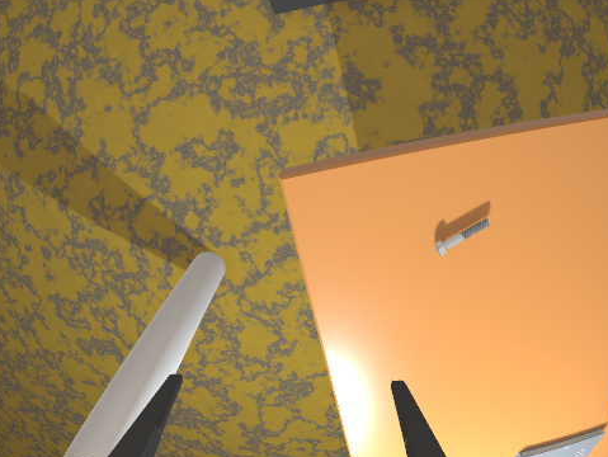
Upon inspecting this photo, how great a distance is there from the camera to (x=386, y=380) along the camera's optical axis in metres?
0.271

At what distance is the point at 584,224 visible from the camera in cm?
22.0

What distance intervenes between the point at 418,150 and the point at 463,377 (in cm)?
19.9

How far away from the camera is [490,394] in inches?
10.99

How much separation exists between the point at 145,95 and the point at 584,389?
101.2cm

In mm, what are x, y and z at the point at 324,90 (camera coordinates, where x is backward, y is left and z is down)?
(-787, -48, -318)

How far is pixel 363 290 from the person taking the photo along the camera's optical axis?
0.791ft

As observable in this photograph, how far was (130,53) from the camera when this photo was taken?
75.8 centimetres

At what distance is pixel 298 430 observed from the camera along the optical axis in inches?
46.67

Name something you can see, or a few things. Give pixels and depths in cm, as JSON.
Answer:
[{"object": "bolt", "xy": [461, 236], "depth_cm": 21.8}]

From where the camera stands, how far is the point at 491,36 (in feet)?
2.354

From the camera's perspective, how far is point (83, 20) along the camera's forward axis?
0.721 metres

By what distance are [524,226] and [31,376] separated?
6.004 ft

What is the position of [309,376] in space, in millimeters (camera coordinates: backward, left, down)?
(-1082, -17, 472)

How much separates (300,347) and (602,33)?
1318 mm
